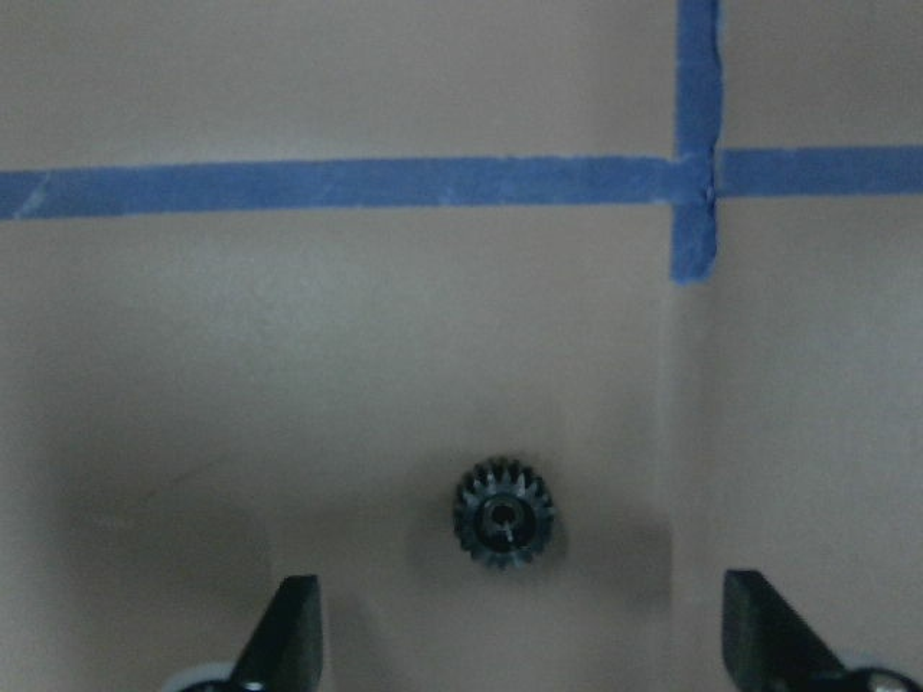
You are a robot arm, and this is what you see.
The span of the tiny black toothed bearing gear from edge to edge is two centimetres.
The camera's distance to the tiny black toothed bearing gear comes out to fifteen centimetres.
